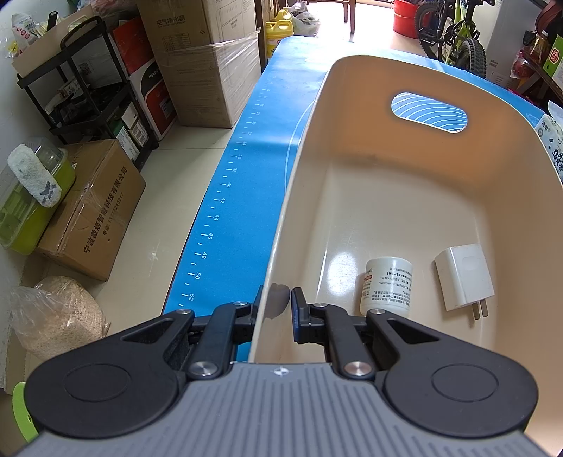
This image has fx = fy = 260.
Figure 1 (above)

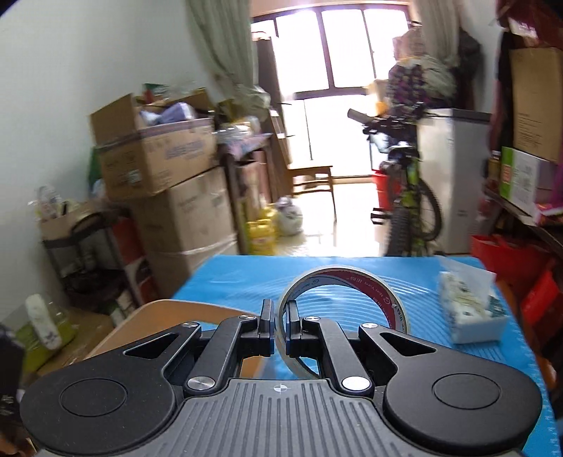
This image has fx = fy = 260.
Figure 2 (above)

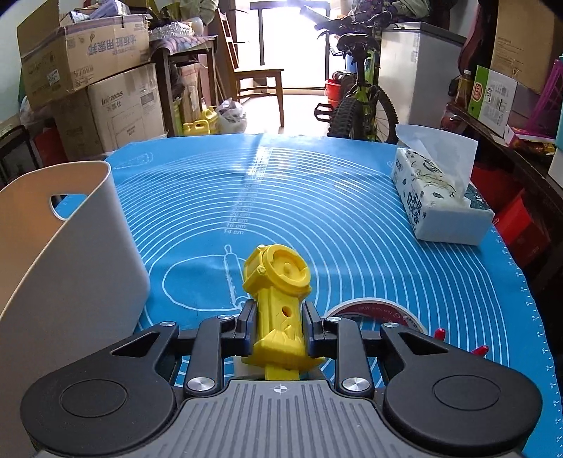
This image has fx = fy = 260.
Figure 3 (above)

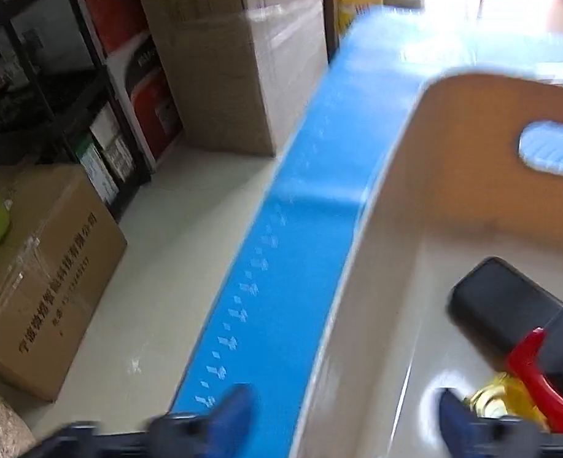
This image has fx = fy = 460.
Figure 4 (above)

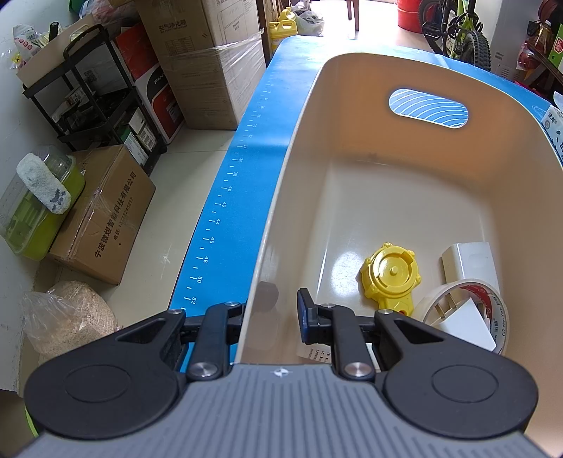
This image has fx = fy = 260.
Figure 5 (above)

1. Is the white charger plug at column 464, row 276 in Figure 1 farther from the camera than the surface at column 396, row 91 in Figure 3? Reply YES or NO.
NO
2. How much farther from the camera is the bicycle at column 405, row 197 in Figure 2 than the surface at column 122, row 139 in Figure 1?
182 mm
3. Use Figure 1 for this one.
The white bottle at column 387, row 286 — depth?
roughly 169 mm
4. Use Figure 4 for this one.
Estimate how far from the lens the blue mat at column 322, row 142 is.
roughly 364 mm
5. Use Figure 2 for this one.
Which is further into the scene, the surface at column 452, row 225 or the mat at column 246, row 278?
the surface at column 452, row 225
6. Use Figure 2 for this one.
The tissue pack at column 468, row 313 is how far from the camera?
roughly 296 mm
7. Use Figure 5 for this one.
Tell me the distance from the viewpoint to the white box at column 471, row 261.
roughly 168 mm
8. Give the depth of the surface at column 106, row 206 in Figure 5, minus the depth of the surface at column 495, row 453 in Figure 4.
556 mm
